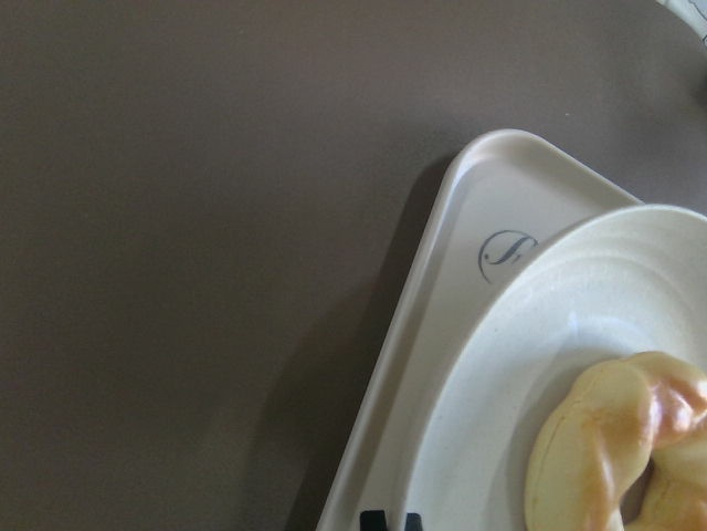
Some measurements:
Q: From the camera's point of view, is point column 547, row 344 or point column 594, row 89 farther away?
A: point column 594, row 89
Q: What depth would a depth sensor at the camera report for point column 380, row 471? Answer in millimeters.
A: roughly 191mm
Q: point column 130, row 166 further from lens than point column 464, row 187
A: no
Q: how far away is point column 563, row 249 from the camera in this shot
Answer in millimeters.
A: roughly 188mm
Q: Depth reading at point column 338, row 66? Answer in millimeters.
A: roughly 207mm
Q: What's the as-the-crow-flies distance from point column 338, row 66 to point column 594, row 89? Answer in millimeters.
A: roughly 148mm
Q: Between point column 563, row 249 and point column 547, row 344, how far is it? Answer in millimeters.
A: roughly 40mm
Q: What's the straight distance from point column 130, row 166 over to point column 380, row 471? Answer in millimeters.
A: roughly 139mm
